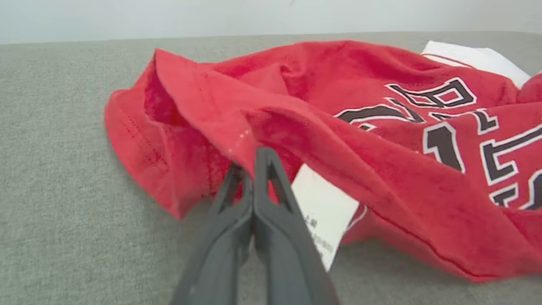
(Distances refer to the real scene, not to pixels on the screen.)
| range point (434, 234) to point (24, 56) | 33 centimetres |
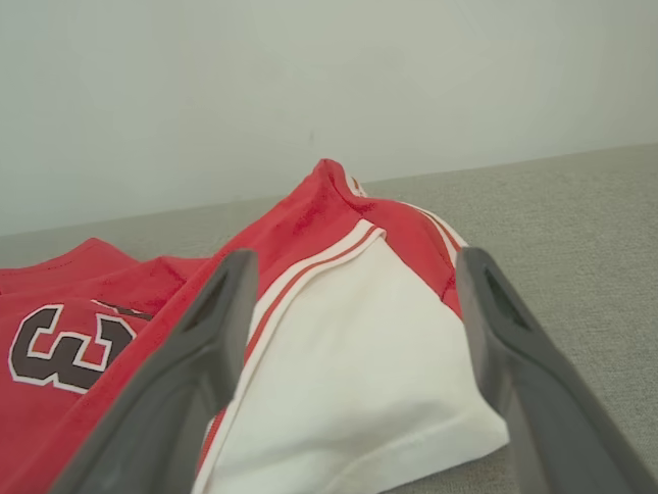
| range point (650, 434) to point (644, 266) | 11 centimetres |
